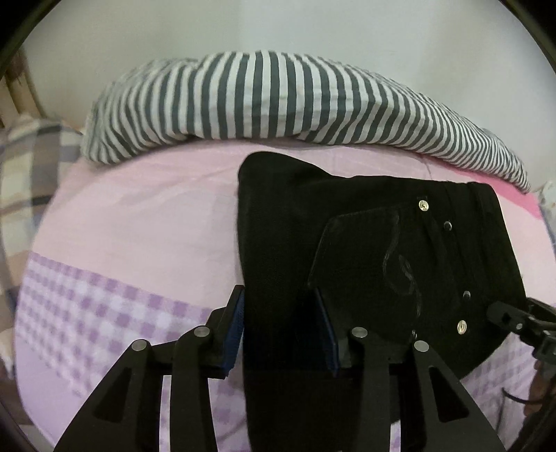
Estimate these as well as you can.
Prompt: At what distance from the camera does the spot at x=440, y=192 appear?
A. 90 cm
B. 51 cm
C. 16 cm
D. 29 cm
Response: C

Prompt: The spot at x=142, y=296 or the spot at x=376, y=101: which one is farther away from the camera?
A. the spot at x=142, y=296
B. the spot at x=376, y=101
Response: B

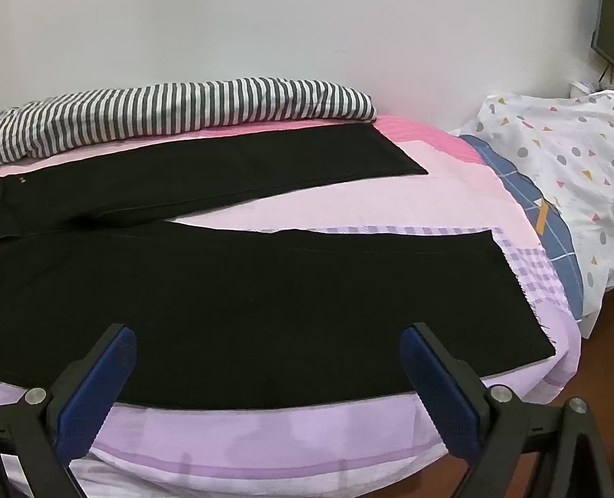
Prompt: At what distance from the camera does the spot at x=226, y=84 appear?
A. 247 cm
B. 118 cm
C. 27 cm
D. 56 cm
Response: D

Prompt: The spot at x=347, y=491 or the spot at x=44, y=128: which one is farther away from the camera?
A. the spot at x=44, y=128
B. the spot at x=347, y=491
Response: A

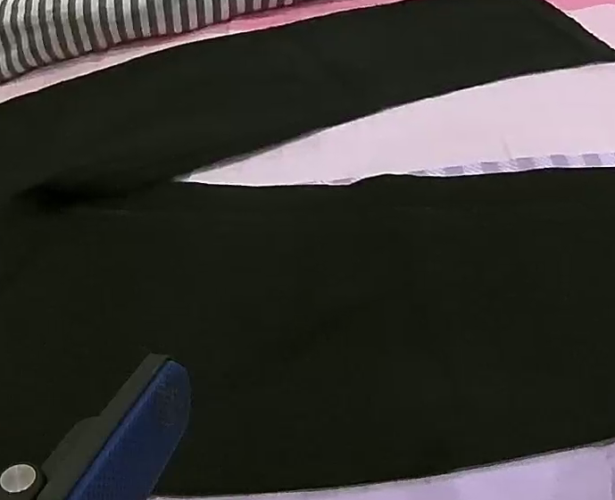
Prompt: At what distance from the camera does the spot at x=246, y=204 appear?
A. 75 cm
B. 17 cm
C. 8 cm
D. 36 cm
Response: D

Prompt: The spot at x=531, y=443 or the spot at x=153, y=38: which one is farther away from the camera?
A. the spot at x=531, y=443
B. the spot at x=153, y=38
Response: B

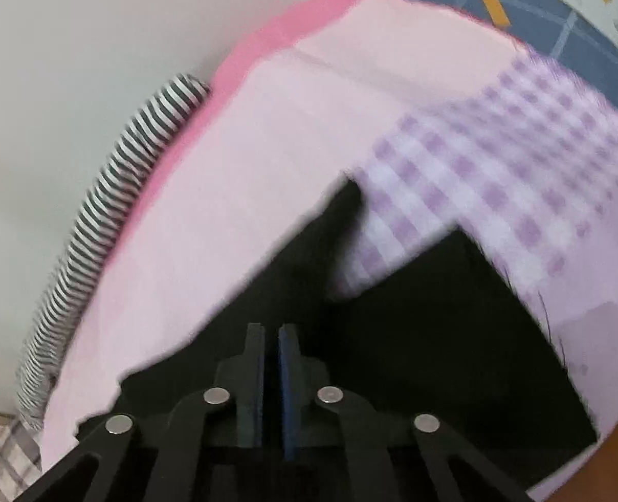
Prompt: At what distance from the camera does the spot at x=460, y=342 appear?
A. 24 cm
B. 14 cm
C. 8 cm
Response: B

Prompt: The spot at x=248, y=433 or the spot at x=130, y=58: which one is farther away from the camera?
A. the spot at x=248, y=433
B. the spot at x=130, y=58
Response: B

